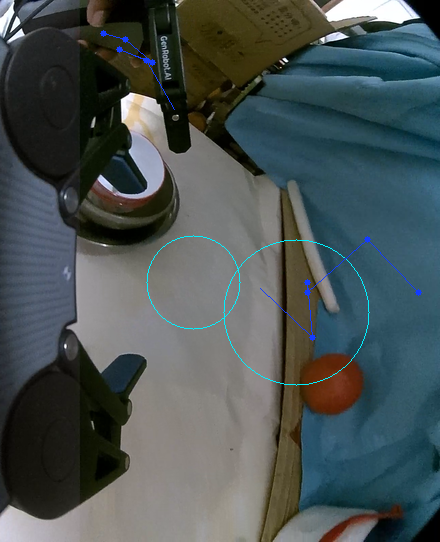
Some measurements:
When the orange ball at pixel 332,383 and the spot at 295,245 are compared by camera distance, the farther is the spot at 295,245.
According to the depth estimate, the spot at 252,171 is 47.8cm from the camera.
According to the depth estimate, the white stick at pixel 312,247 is 34.8cm from the camera.
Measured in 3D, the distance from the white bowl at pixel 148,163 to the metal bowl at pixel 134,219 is 6.2cm.
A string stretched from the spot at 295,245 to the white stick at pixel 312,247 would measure 2.7cm.
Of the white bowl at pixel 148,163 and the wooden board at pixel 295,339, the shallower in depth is the white bowl.
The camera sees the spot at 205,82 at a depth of 34.5cm.
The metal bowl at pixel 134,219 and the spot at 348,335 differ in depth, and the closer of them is the metal bowl at pixel 134,219.
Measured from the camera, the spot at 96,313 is 21.3cm away.
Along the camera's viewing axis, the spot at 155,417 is 20.5cm out.
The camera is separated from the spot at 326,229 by 36.6cm.
